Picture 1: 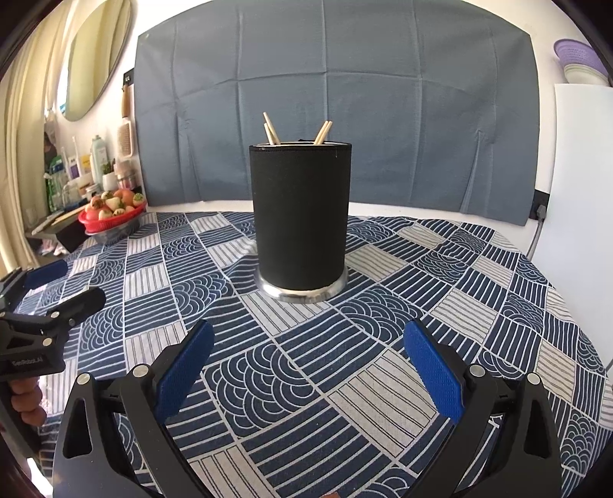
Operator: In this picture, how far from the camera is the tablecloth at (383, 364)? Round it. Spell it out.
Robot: eighteen centimetres
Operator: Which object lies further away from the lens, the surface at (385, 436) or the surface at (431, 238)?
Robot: the surface at (431, 238)
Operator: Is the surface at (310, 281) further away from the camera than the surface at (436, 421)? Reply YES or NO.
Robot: YES
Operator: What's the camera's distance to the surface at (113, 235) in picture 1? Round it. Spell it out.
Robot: thirty-seven centimetres
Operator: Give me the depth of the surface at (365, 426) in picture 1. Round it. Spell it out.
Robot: thirteen centimetres
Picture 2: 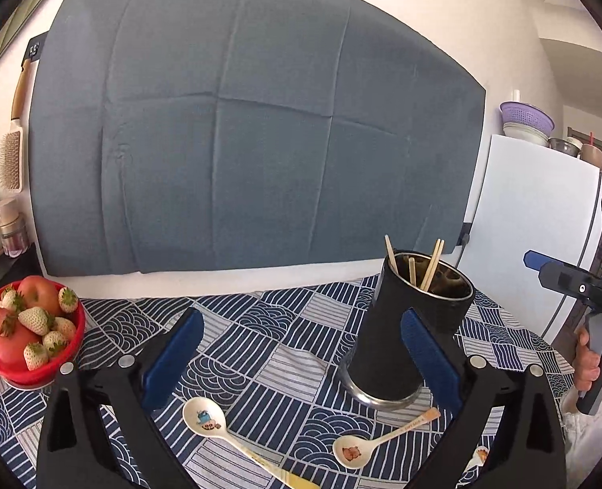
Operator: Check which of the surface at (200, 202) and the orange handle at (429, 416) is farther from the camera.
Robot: the surface at (200, 202)
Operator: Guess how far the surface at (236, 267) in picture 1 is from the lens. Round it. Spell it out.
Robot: thirty centimetres
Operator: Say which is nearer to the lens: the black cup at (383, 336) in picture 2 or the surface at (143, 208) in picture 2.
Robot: the black cup at (383, 336) in picture 2
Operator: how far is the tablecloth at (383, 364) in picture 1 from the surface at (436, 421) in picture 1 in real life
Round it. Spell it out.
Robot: seven centimetres
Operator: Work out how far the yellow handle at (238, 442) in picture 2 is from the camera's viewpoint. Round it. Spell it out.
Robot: seventeen centimetres
